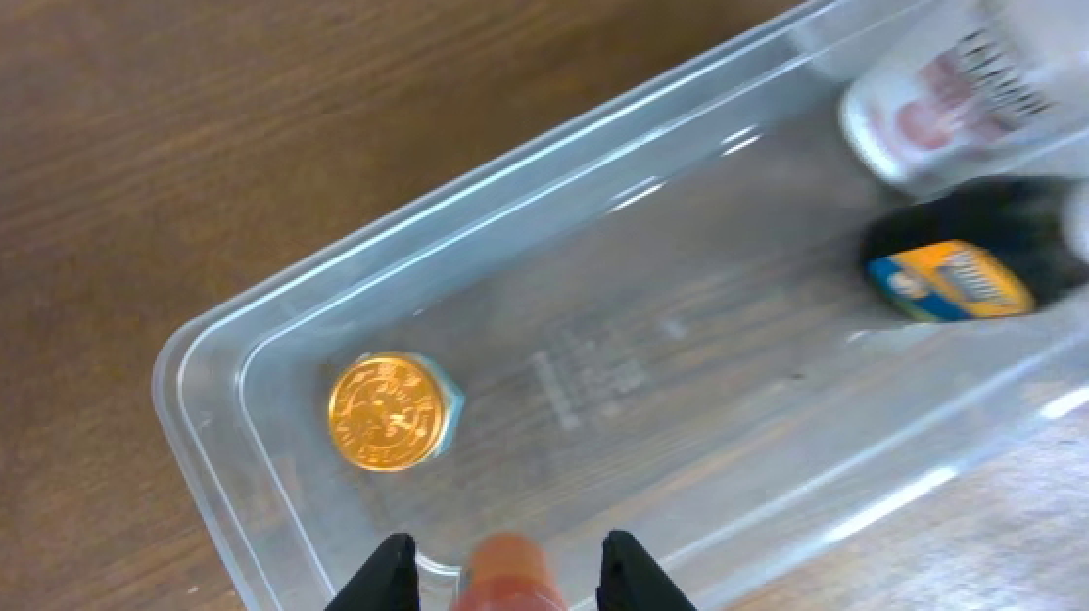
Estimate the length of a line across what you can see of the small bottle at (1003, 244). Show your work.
Physical size ≈ 4.6 cm
Opposite edges: (998, 179), (1010, 313)
Size in pixels = √((1010 − 998)² + (313 − 179)²) = 135 px
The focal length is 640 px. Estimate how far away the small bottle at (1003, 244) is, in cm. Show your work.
Distance from the camera = focal length × physical size / size in pixels = 640 × 4.6 / 135 = 21.8 cm
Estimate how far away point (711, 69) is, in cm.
18.4
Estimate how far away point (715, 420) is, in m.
0.27
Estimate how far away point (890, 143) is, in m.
0.26
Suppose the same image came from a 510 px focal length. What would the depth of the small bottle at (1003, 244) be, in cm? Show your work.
Distance from the camera = focal length × physical size / size in pixels = 510 × 4.6 / 135 = 17.4 cm
